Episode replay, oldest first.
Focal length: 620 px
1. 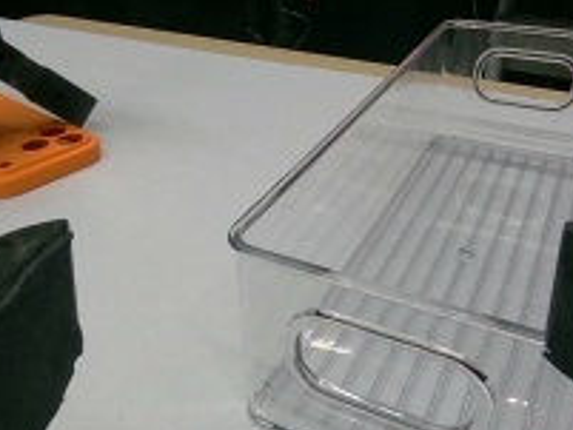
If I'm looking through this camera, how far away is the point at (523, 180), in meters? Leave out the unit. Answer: 0.35
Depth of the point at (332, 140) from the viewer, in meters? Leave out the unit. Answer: 0.22
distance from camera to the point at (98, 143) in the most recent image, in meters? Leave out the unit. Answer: 0.37
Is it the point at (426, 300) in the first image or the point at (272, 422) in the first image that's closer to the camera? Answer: point at (426, 300) in the first image
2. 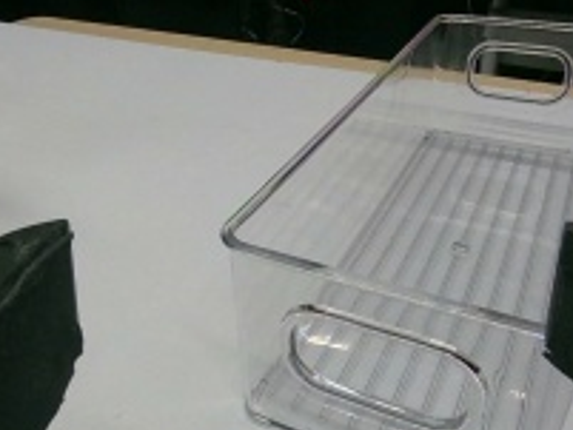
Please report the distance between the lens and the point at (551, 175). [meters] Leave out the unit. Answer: 0.35
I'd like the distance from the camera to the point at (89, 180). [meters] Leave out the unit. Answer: 0.35
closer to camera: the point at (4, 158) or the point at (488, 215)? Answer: point at (488, 215)
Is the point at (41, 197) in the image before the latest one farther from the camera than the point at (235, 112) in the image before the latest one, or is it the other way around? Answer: point at (235, 112) in the image before the latest one
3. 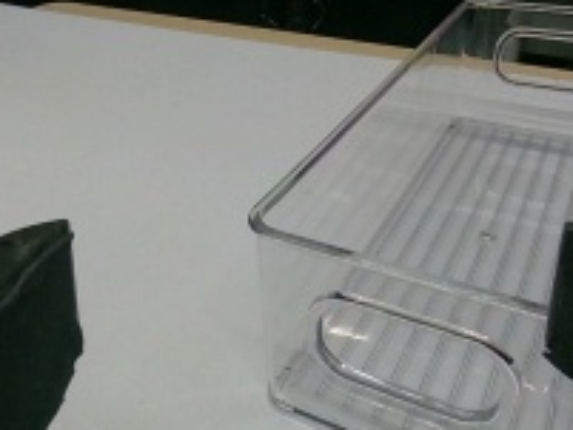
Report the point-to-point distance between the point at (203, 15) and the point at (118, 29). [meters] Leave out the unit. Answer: 1.18
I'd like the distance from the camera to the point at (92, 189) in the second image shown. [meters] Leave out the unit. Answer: 0.34
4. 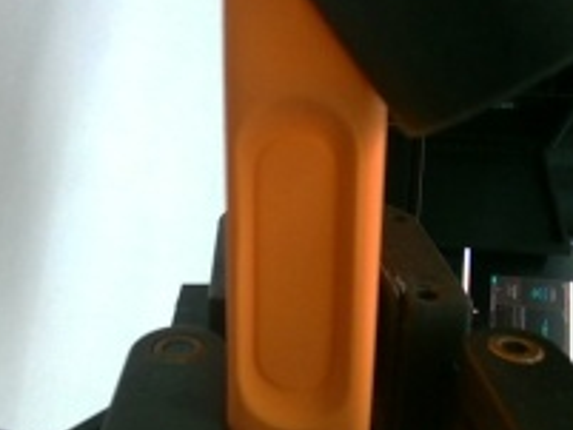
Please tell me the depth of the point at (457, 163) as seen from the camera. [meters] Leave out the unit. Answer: 1.89
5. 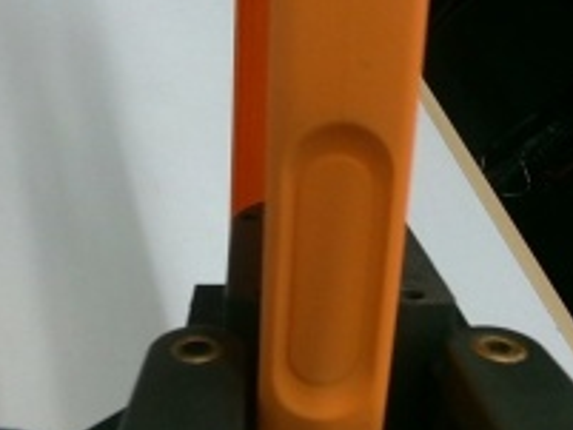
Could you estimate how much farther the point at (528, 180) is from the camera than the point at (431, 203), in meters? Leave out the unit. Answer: 1.63
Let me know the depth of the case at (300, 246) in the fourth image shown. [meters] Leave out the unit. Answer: 0.05
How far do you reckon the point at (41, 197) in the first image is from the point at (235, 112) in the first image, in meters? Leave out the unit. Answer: 0.15
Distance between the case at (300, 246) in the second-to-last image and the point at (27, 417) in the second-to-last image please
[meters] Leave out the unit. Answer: 0.16
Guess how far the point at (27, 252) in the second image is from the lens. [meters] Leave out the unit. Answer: 0.08
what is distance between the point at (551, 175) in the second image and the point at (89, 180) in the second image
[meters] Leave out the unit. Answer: 0.26
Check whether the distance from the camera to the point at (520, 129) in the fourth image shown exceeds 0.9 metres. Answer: Yes.
